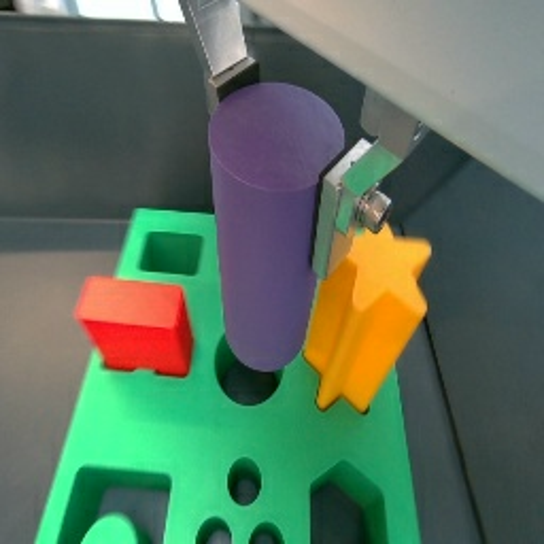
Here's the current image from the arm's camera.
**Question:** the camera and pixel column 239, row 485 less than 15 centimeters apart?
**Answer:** no

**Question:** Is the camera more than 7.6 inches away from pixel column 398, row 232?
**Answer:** yes

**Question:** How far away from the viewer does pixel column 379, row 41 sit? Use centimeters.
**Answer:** roughly 6.9 centimeters

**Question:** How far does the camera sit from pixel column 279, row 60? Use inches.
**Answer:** roughly 11.7 inches

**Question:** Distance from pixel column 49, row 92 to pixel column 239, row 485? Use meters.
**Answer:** roughly 0.313 meters

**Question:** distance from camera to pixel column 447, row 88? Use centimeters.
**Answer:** roughly 6.4 centimeters

